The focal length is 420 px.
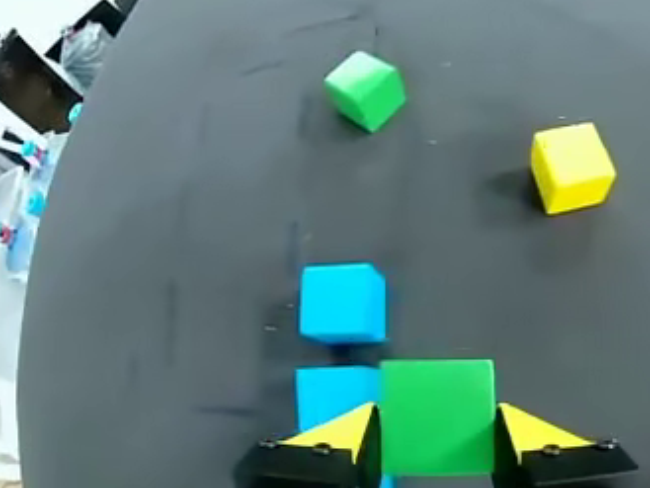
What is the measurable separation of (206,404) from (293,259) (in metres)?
0.094

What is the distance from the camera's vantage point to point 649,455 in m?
0.124

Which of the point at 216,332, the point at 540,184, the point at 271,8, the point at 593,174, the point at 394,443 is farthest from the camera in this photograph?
the point at 271,8

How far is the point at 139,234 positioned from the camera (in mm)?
278

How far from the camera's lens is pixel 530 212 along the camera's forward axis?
18.4 cm

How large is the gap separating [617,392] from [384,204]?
148 millimetres

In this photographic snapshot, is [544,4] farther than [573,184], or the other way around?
[544,4]

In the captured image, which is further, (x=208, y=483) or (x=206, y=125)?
(x=206, y=125)

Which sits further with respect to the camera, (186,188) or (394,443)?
(186,188)

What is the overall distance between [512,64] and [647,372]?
7.58 inches

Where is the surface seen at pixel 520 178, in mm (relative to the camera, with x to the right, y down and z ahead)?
(98, -34, 192)

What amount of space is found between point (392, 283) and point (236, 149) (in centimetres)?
14.3

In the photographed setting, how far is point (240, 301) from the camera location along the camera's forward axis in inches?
8.91

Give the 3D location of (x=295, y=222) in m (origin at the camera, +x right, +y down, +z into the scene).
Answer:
(-0.017, -0.012, 0.231)

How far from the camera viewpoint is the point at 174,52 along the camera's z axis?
35.6cm

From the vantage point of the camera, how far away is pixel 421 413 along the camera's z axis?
97mm

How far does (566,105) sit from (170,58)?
1.121ft

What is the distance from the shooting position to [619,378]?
0.142 meters

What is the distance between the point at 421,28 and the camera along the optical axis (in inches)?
10.03

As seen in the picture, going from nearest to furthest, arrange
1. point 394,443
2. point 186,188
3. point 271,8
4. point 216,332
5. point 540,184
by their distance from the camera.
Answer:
point 394,443 → point 540,184 → point 216,332 → point 186,188 → point 271,8

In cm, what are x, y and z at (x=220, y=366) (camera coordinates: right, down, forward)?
(-6.0, 6.5, 21.7)

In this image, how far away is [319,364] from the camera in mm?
197

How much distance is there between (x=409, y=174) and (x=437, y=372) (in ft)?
0.445
